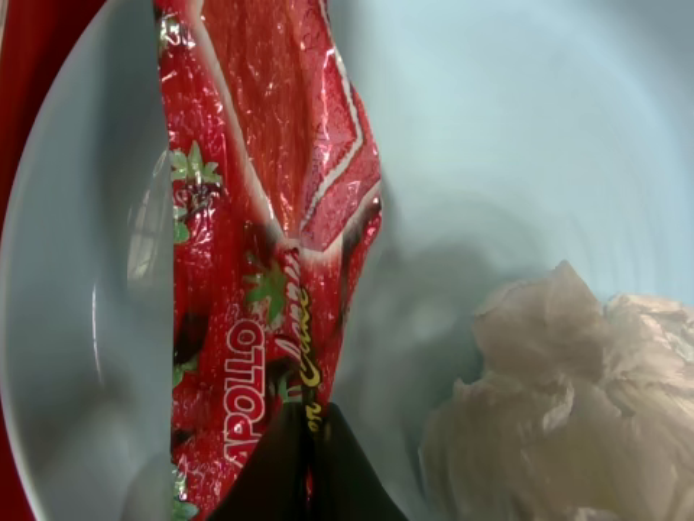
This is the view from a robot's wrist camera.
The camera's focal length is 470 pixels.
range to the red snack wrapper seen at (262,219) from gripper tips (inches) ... 1.7
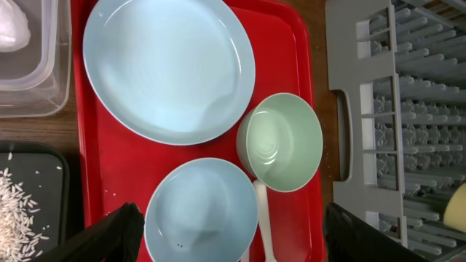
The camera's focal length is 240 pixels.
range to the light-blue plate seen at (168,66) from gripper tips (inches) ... 8.3
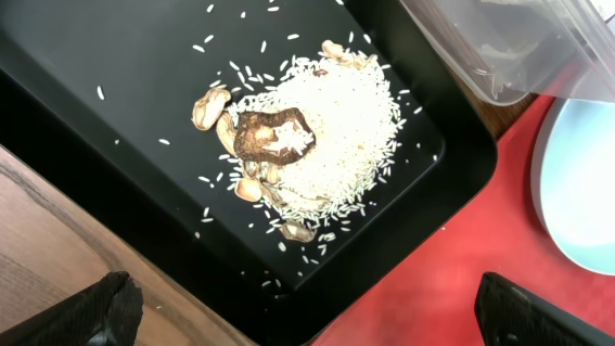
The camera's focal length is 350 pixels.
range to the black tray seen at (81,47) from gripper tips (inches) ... 7.2
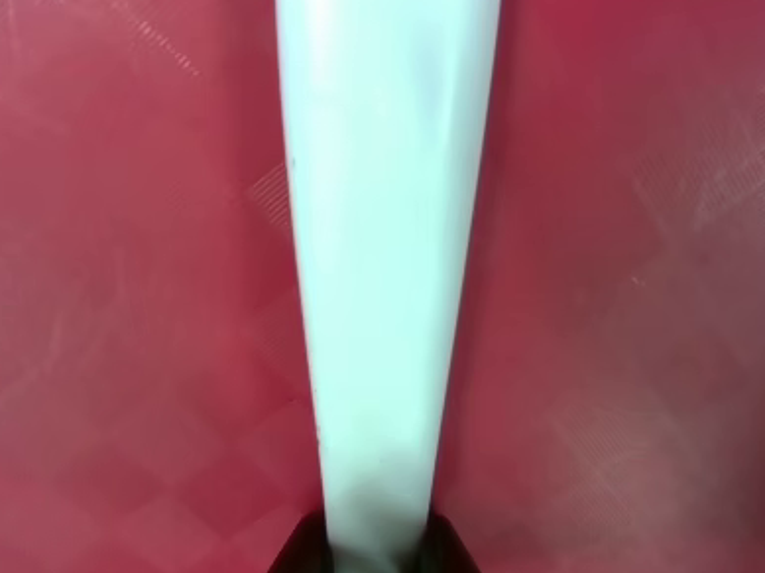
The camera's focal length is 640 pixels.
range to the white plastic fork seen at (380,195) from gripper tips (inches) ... 2.1
